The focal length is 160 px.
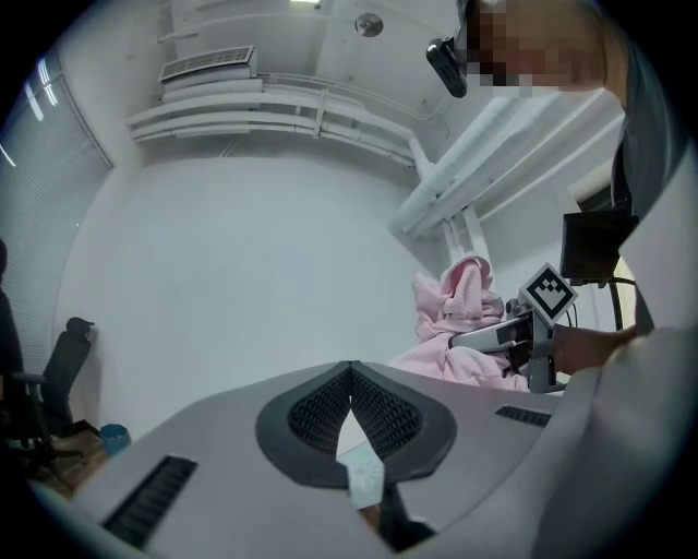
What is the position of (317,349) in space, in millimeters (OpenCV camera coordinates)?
(-177, 383, 868)

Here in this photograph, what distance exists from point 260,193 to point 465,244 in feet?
4.905

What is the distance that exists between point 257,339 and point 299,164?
1401 mm

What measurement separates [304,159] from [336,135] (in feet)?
1.159

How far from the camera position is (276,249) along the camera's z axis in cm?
96.2

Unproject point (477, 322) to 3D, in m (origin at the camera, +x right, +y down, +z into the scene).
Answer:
(0.162, 0.053, 0.176)

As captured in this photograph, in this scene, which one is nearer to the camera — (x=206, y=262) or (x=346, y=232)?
(x=206, y=262)

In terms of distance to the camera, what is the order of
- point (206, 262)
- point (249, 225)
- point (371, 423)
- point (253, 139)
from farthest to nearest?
point (253, 139) → point (249, 225) → point (206, 262) → point (371, 423)

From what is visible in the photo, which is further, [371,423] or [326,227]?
[326,227]

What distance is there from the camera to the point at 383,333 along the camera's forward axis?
1.015 meters

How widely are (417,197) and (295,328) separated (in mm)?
1111

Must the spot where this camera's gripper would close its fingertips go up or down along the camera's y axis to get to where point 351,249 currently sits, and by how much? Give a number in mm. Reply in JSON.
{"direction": "up", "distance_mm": 273}

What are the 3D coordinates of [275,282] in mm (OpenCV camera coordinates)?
(-430, 6, 905)

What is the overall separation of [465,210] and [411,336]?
0.954 m

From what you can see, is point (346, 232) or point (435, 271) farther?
point (435, 271)

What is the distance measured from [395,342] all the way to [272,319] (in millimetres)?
770

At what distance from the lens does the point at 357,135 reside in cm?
110.6

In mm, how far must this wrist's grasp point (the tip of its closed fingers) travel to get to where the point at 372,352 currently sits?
938

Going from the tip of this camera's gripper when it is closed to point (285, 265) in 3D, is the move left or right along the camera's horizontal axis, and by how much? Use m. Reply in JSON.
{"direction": "left", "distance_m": 0.396}

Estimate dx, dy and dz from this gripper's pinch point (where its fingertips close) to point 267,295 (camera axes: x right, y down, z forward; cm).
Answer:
(-47.0, 2.7, 76.1)

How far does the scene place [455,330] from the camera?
0.193 metres

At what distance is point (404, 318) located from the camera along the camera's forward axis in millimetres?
1094

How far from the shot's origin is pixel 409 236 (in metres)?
1.347

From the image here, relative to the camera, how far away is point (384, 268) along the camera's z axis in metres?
1.164

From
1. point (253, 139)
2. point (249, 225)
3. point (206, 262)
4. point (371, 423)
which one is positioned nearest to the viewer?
point (371, 423)

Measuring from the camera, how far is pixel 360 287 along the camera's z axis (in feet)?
3.480

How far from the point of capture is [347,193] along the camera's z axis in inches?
50.17
